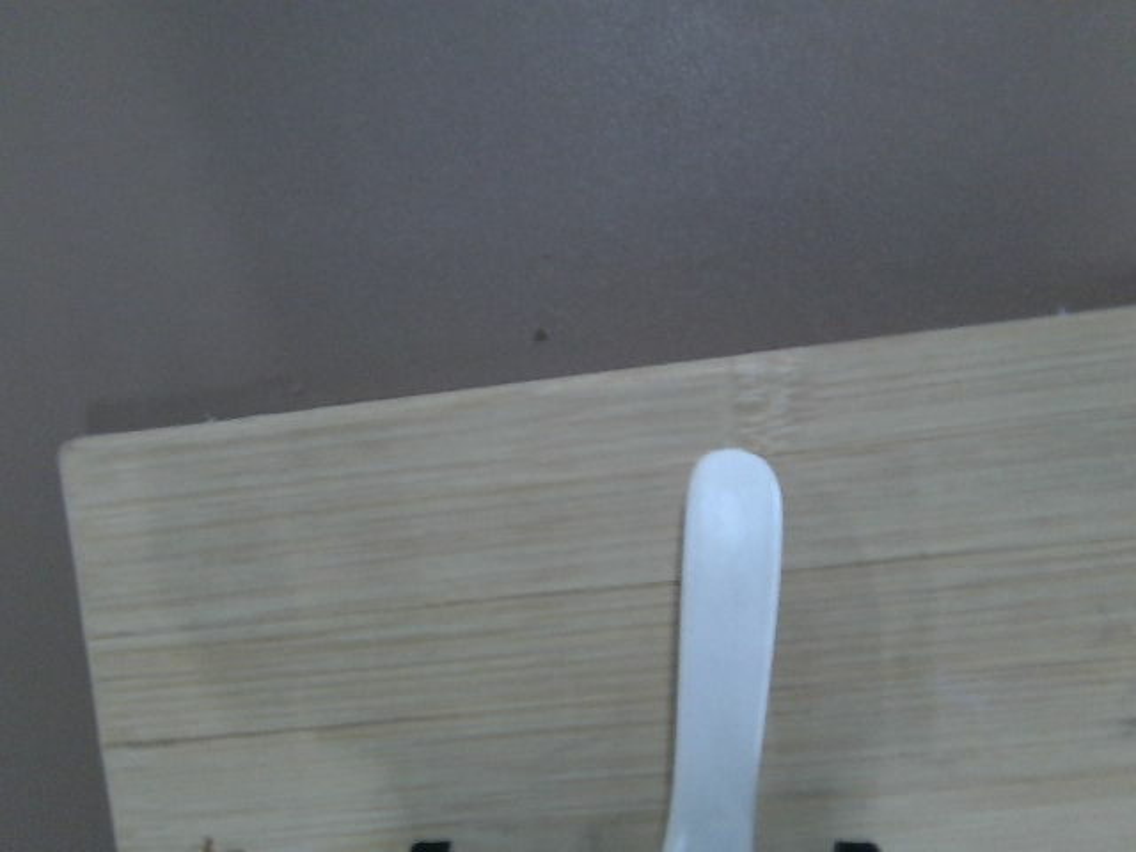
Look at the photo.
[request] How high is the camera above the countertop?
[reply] approx. 17.4cm
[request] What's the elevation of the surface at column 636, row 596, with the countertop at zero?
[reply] approx. 1.8cm
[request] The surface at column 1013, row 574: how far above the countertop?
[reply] approx. 1.7cm
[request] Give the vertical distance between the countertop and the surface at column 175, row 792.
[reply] approx. 1.8cm
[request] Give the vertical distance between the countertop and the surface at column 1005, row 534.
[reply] approx. 1.7cm
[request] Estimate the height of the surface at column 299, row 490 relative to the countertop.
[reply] approx. 1.7cm
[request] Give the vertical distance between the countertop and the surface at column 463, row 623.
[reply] approx. 1.8cm
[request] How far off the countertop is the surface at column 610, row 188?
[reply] approx. 0.0cm
